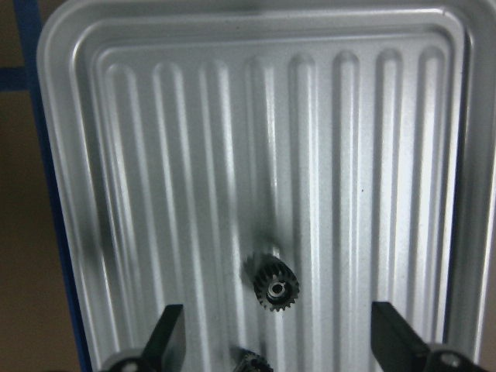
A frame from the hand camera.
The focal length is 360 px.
Prompt: What's the fingertip-to-target distance if the target is the bearing gear at (x=276, y=284) (m)? Roughly is fine. Return JSON.
Response: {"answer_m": 0.02}

